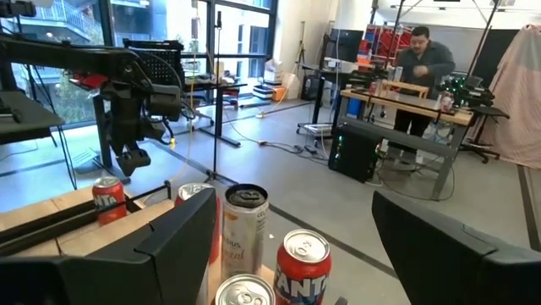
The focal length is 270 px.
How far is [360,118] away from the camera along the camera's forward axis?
3.50 metres

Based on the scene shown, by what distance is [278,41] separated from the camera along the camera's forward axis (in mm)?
5634

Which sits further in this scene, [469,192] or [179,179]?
[469,192]

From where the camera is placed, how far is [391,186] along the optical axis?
2.91 metres

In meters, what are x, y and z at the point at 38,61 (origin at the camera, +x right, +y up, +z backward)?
(-0.403, 0.153, -0.458)

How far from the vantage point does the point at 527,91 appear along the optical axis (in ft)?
11.81

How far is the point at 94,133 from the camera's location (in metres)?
3.23

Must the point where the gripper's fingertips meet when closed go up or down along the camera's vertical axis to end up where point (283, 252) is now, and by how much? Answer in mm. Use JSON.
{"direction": "down", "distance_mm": 95}

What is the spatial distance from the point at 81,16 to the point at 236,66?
2757mm

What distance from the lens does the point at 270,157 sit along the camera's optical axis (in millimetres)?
3286

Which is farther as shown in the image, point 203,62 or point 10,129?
point 203,62

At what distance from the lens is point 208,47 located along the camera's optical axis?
4098 millimetres

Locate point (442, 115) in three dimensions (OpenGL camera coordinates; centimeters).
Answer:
(154.9, 33.8, -252.4)

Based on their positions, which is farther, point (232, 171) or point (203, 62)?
point (203, 62)

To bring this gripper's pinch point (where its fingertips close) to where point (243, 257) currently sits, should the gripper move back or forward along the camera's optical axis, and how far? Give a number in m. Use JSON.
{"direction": "forward", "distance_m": 0.237}

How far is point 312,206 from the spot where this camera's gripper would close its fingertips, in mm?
2389

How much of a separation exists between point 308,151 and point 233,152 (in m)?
0.97

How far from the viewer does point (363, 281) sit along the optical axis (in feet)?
5.62

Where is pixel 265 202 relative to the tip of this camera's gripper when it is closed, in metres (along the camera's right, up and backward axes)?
(-0.024, -0.042, -0.225)

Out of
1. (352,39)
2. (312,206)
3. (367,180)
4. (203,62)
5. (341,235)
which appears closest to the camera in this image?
(341,235)

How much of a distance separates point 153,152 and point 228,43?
2870mm

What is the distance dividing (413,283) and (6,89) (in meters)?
1.60

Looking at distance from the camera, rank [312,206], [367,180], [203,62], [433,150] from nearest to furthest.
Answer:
1. [312,206]
2. [433,150]
3. [367,180]
4. [203,62]

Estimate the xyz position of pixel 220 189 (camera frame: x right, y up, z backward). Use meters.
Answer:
(-0.508, -0.340, -2.501)

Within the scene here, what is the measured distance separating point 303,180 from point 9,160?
2.82 meters

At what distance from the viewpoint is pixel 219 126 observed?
11.200ft

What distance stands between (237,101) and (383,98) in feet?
10.30
